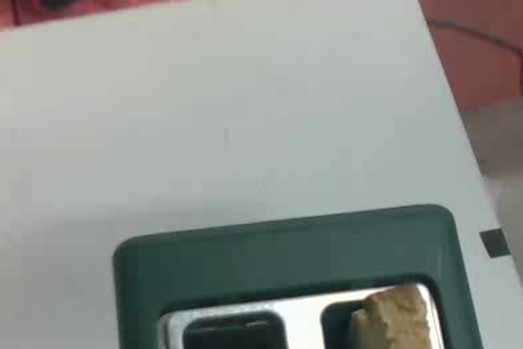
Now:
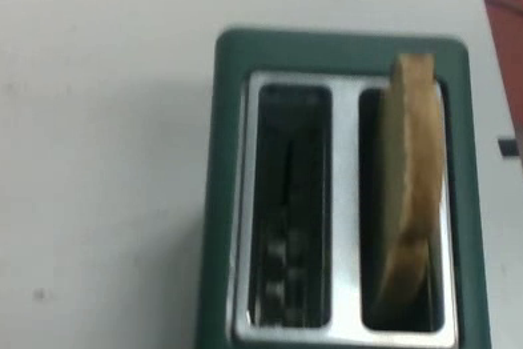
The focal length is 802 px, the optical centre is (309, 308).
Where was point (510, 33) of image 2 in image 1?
[450, 21]
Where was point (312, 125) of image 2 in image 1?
[260, 348]
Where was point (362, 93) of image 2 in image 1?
[325, 311]
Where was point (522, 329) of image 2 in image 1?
out of view
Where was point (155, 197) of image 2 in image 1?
out of view
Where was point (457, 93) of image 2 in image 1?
[453, 292]
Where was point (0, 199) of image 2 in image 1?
out of view
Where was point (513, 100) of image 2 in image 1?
[460, 87]
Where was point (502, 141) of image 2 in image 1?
[484, 235]
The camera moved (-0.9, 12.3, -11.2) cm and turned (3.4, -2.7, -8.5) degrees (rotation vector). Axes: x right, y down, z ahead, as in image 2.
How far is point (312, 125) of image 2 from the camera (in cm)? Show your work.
Match in image 1: (260, 348)
Lens distortion: small
Corrected for the turn = (260, 348) rotated by (-3.4, 2.7, 8.5) degrees = (289, 391)
Disparity in y = 391 - 125 = 266 px
Pixels from centre = 391 - 308 = 83 px
Depth = (focal length * move down - pixels from centre * move ahead) / disparity = (802 * 12.3 - 83 * (-11.2)) / 266 = (9864.6 - (-929.6)) / 266 = 10794.2 / 266 = 40.6 cm
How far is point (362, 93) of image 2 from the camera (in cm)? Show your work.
Match in image 1: (325, 311)
Lens distortion: small
Corrected for the turn = (325, 311) rotated by (-3.4, 2.7, 8.5) degrees = (359, 364)
Disparity in y = 364 - 93 = 271 px
Pixels from centre = 364 - 308 = 56 px
Depth = (focal length * move down - pixels from centre * move ahead) / disparity = (802 * 12.3 - 56 * (-11.2)) / 271 = (9864.6 - (-627.2)) / 271 = 10491.8 / 271 = 38.7 cm
